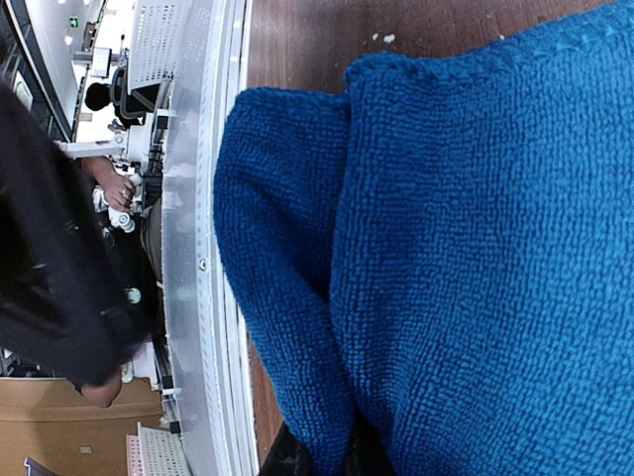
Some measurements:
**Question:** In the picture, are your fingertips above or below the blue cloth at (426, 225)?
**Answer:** Below.

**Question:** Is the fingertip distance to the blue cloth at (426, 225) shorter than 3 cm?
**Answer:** No.

